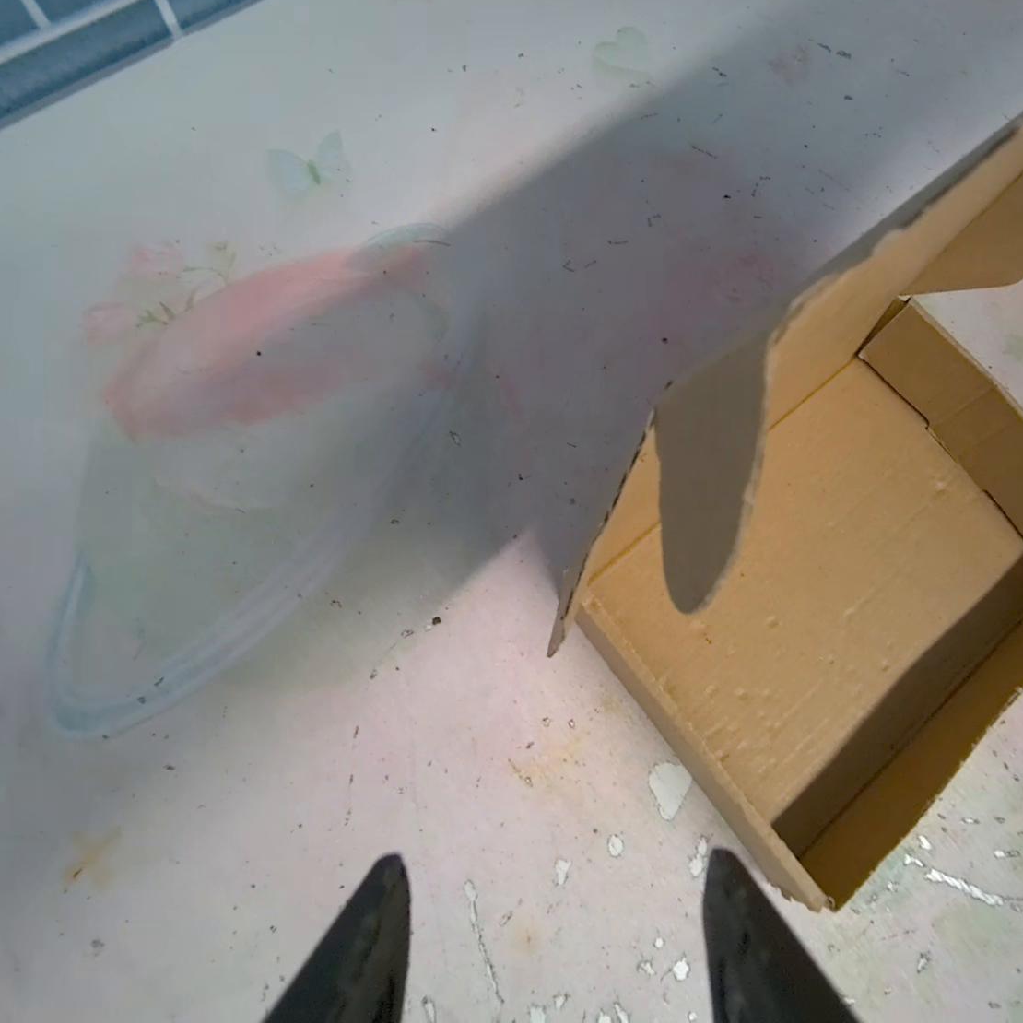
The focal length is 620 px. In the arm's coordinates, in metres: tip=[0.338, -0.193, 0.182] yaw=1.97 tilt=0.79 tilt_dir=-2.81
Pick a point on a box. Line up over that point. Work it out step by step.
Box: pixel (853, 556)
Where the gripper would land: (517, 796)
Gap right in the picture ≈ 0.159 m
Gap up in the picture ≈ 0.096 m
Picture right, in the arm's axes = (cos(yaw), sin(yaw)) = (cos(1.97), sin(1.97)) = (-0.389, 0.921)
Picture up, in the arm's axes = (-sin(yaw), cos(yaw)) = (-0.921, -0.389)
Move = gap right · picture right + gap up · picture up = 0.159 · (-0.389, 0.921) + 0.096 · (-0.921, -0.389) = (-0.150, 0.109) m
New position = tip + move = (0.338, -0.193) + (-0.150, 0.109) = (0.188, -0.084) m
Distance to move = √((-0.150)² + 0.109²) = 0.185 m
Lined up before the move (within 0.02 m)? 0.185 ≥ 0.02, so no
